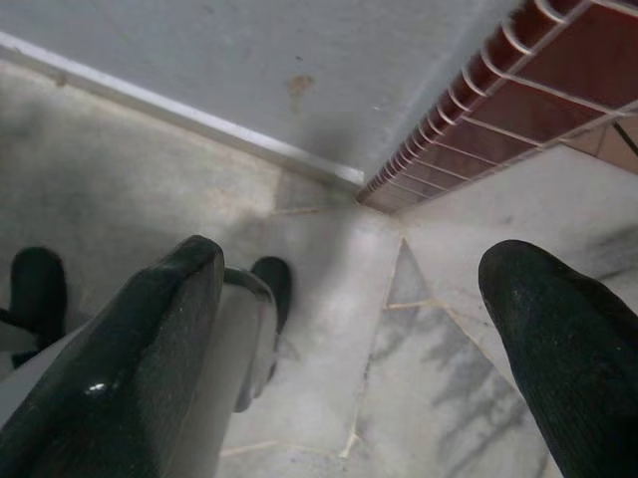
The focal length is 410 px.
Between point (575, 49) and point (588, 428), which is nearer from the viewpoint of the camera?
point (588, 428)

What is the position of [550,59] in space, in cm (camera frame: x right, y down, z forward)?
(7.6, -5.7, 13.1)

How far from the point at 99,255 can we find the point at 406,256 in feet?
1.597

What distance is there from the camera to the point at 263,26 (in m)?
0.245

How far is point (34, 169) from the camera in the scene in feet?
2.055

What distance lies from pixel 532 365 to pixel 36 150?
751 mm

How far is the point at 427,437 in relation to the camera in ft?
2.109

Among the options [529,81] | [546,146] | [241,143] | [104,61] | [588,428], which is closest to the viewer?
[588,428]

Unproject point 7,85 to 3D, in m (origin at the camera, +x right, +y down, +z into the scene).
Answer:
(-0.492, -0.234, 0.629)

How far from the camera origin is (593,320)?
0.066 m

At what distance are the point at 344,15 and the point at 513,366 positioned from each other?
0.599ft

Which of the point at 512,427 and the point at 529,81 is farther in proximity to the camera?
the point at 512,427

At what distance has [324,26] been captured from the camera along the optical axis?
21.9cm

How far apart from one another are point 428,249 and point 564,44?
54.7 cm

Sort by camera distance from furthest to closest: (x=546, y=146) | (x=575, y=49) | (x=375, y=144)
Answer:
(x=375, y=144) → (x=546, y=146) → (x=575, y=49)

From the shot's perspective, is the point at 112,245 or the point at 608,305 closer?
the point at 608,305

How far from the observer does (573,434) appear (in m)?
0.068

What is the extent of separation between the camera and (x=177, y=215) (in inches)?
24.90

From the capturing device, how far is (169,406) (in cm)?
7.0

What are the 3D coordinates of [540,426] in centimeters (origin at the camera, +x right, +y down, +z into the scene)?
(4.4, 3.9, 8.0)

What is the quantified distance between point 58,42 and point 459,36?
0.510 meters

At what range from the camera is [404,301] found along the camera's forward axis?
64.8 cm

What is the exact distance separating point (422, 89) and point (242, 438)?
0.588m
